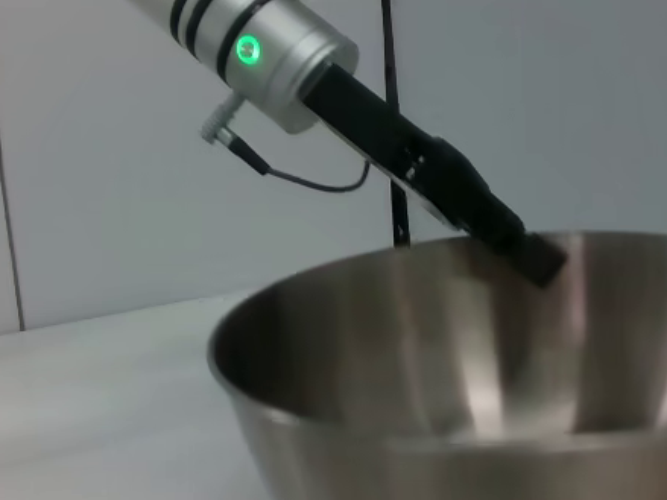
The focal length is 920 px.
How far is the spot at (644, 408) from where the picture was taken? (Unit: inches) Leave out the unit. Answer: 16.2
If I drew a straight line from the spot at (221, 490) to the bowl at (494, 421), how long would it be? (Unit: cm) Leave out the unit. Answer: 15.3
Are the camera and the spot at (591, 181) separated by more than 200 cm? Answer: No.
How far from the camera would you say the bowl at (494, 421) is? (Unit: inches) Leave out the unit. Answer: 17.5
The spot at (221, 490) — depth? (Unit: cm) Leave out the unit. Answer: 49.6
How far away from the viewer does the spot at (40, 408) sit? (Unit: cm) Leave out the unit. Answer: 64.6
